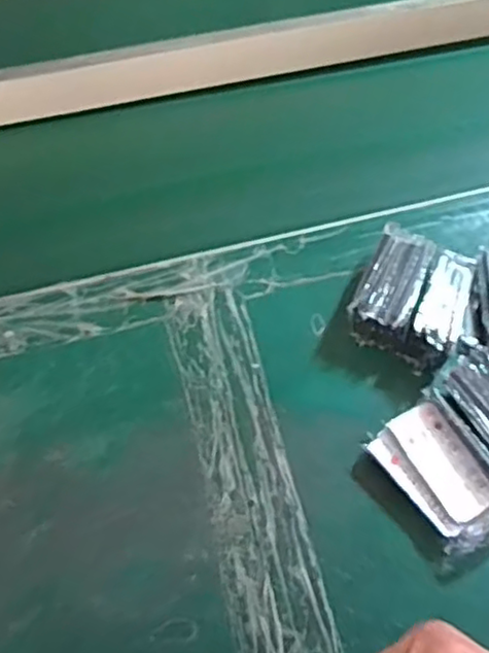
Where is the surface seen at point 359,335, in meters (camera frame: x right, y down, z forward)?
(0.097, 0.005, 0.562)

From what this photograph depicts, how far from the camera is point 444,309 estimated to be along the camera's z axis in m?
0.53

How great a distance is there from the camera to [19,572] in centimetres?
49.3

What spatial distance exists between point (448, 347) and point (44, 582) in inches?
12.78

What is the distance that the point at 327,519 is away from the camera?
49.2 centimetres

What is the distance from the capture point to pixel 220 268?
0.62 m

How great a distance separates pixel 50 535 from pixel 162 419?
0.11m

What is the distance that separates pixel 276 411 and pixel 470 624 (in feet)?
0.65

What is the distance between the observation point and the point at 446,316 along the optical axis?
1.734 ft

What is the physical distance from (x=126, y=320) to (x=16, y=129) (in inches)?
11.27

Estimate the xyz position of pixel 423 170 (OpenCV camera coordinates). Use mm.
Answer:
(191, -166, 695)

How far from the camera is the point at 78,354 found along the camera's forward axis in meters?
0.59

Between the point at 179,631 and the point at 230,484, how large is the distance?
0.322 ft

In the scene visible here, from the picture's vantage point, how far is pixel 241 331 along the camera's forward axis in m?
0.58

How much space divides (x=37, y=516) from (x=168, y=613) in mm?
118

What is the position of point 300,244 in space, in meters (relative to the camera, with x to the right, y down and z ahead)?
(0.053, -0.078, 0.626)

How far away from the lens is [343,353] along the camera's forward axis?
0.56m

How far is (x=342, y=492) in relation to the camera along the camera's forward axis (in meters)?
0.50
